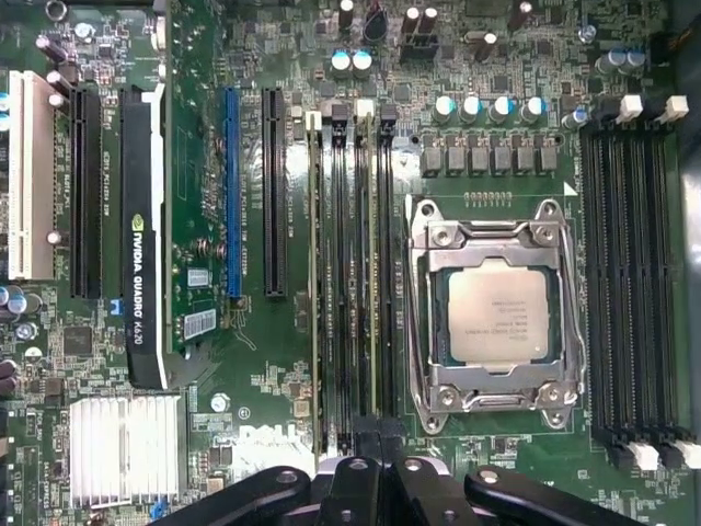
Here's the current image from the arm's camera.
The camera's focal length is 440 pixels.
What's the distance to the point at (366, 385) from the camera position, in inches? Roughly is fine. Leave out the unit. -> 7
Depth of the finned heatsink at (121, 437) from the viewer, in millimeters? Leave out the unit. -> 177
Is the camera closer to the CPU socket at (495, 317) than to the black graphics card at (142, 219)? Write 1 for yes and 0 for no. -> 0
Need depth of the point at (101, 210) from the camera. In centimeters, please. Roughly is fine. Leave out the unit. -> 19
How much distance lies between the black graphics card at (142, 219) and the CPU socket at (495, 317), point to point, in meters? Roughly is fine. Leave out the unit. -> 0.14
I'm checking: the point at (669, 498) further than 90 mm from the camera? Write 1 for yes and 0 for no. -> 1
